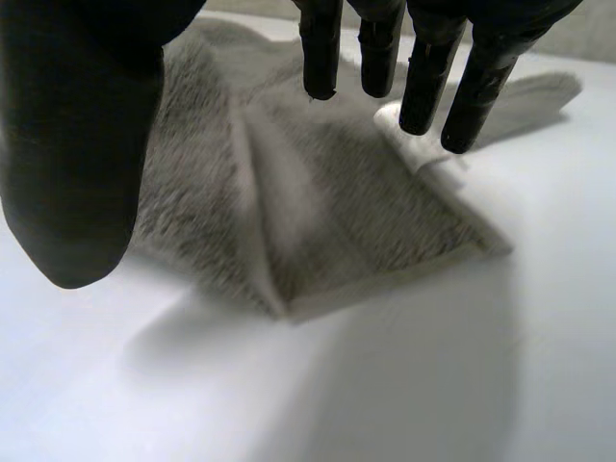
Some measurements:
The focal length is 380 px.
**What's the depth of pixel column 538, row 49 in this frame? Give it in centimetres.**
Close to 53.0 centimetres.

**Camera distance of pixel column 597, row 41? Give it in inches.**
Estimated at 19.5 inches.

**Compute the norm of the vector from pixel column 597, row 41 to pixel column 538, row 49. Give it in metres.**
It's about 0.065 metres.

